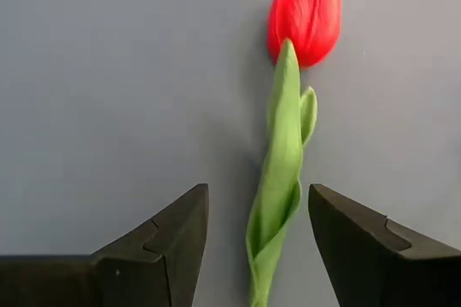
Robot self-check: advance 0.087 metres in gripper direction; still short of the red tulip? Nope
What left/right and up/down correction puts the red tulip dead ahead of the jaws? 0.020 metres to the right, 0.067 metres up
